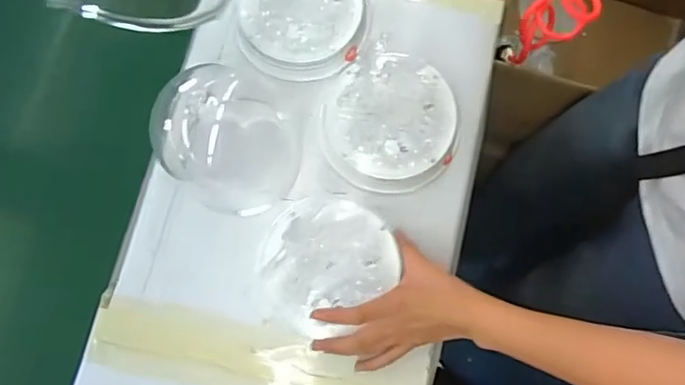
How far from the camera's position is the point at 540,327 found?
0.46 meters

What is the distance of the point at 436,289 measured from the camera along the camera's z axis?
50.8cm

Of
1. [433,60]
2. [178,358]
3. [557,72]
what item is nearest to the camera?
[178,358]

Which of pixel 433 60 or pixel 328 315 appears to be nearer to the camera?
pixel 328 315

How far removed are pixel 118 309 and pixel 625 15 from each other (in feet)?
3.44

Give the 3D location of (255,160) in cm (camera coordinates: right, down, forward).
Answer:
(-9.4, -3.5, 60.4)

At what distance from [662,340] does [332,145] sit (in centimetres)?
34.3

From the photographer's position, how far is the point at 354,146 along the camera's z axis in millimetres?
571

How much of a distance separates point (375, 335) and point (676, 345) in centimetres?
24.0

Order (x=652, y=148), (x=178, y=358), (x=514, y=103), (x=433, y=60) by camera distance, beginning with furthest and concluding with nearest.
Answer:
(x=514, y=103) → (x=433, y=60) → (x=178, y=358) → (x=652, y=148)

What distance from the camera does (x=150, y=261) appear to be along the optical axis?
583 mm

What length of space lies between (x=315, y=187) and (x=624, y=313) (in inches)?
14.39

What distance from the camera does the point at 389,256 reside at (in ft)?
1.82

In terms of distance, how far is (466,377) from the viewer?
0.80 meters

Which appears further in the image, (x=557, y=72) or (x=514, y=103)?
(x=557, y=72)

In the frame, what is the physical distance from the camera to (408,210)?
590mm

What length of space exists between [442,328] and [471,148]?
20.5cm

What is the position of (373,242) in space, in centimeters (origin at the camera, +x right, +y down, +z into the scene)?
(3.1, 4.9, 55.6)

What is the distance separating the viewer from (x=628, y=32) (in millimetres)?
1085

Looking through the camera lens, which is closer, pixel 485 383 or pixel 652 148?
pixel 652 148

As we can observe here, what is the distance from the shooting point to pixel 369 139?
56.6cm

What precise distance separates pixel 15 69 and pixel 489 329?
884 millimetres

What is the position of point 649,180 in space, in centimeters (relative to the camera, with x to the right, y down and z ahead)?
(28.4, -1.2, 50.4)
